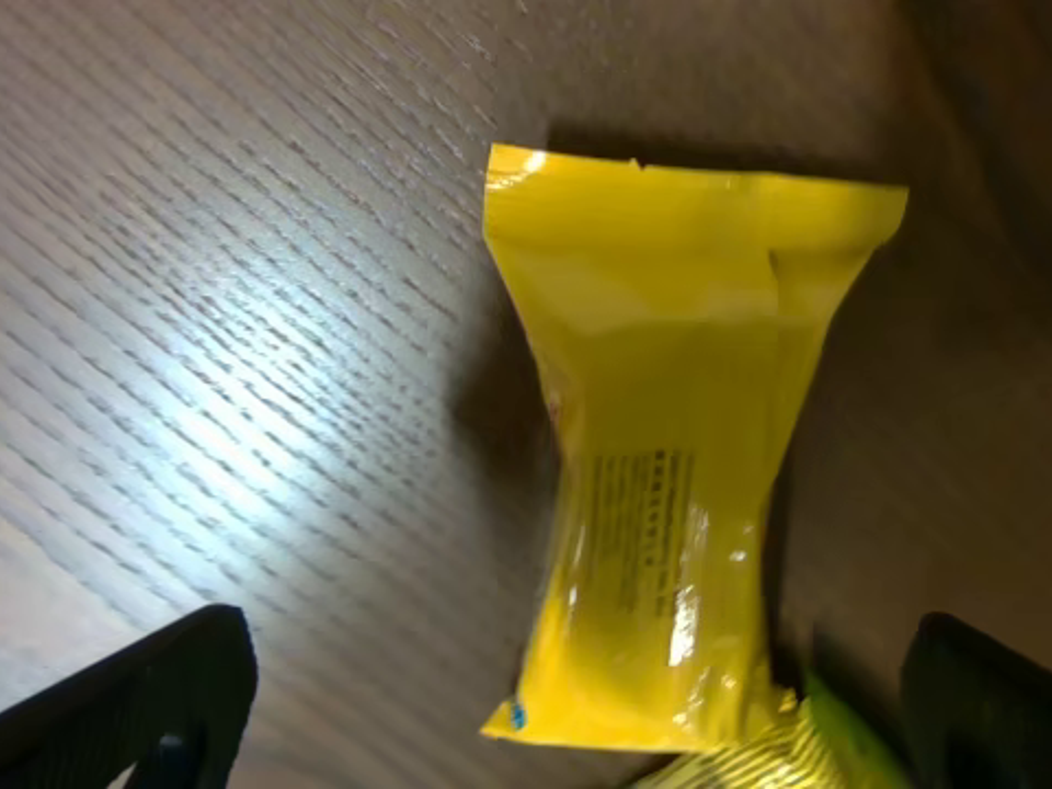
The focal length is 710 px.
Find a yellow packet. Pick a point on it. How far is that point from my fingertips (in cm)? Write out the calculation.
Where the fingertips would meet: pixel (565, 647), depth ≈ 9.5 cm
Yellow packet: pixel (678, 270), depth ≈ 11.1 cm
Ahead = object depth − fingertip depth = 11.1 − 9.5 = 1.6 cm
Right of the fingertips ≈ 1.7 cm
Down from the fingertips ≈ -5.3 cm
Distance = √(ahead² + right² + down²) = √(1.6² + 1.7² + (-5.3)²) = 5.8 cm
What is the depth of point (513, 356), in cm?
13.7
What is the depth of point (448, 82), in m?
0.123
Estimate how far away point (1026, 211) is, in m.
0.131
